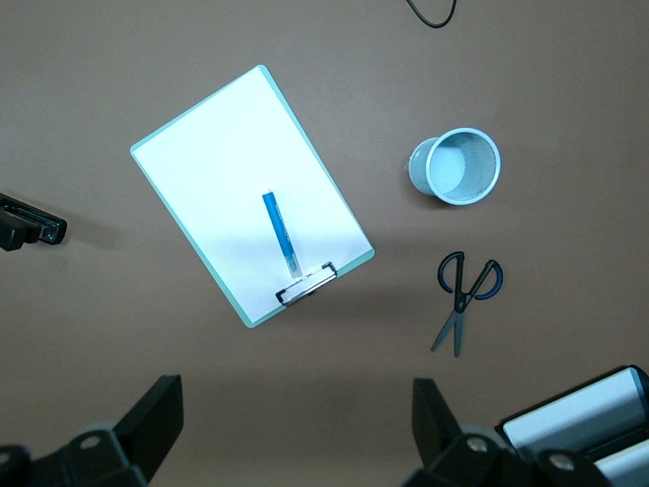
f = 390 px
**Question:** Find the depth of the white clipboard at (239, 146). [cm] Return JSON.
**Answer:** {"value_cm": 54.5}

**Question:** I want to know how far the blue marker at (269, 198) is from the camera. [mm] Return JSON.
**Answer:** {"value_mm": 543}

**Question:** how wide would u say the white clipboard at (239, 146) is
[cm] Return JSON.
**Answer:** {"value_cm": 22.1}

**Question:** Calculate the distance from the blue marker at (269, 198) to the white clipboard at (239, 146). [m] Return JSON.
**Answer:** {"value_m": 0.084}

